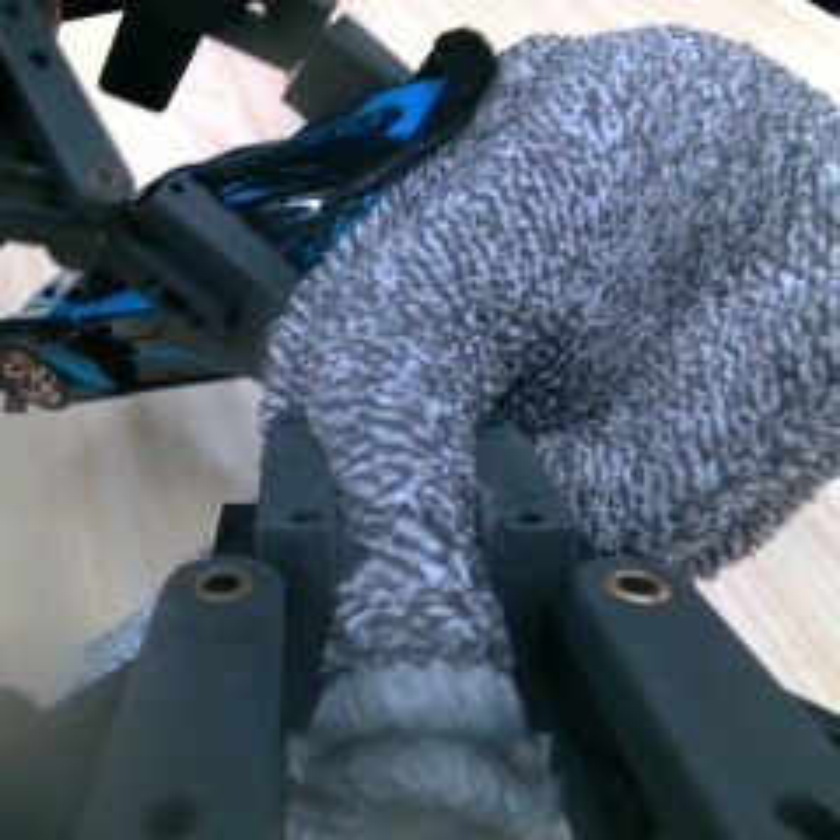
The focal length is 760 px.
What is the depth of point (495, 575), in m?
0.079
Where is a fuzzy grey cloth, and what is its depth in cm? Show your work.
Location: (673, 271)
Endpoints: (356, 231), (704, 571)
Span in pixels = sqrt((704 - 356)^2 + (571 - 231)^2) = 487 px
Real span: about 6.3 cm
Distance = focal length * real span / span in pixels = 760 * 6.3 / 487 = 9.8 cm
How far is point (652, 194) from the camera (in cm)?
9.6
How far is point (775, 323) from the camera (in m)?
0.091
